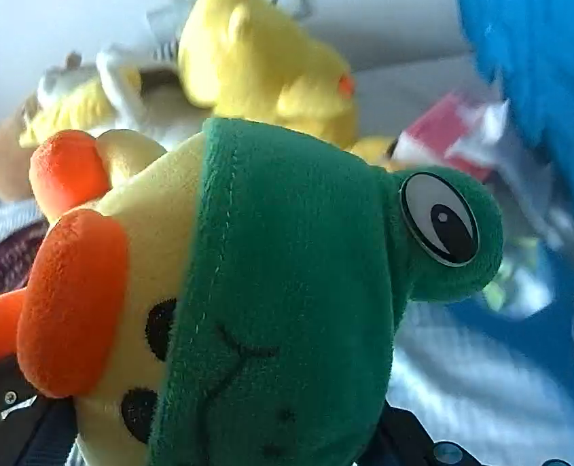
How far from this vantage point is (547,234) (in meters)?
0.313

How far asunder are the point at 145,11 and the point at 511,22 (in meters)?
0.550

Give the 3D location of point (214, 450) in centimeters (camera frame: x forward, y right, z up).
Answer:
(7.7, -1.3, -4.5)

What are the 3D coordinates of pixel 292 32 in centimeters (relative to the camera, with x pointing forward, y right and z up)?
(34.5, 1.1, 17.8)

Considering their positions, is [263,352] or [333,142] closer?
[263,352]

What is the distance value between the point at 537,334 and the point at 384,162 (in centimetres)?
20.4

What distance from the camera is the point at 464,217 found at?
0.330ft

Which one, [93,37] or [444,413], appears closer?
[444,413]

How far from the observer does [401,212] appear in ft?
0.326

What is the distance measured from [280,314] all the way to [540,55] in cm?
30.1

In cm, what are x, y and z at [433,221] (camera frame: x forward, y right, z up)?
(9.9, 3.6, 0.3)

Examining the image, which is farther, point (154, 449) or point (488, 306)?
point (488, 306)

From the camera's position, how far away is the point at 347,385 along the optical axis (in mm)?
84

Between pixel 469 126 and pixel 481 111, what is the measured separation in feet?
0.095

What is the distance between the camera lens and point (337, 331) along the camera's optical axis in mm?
85

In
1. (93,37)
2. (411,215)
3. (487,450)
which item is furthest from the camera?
(93,37)

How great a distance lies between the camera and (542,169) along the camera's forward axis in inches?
13.04

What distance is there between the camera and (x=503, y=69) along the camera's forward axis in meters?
0.337

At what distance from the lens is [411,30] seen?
25.22 inches

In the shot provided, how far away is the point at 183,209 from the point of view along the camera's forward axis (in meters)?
0.087

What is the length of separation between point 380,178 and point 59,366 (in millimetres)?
89

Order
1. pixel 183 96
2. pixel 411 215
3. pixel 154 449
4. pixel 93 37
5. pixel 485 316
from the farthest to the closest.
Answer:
pixel 93 37
pixel 183 96
pixel 485 316
pixel 411 215
pixel 154 449

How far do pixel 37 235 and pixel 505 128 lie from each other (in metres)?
0.547
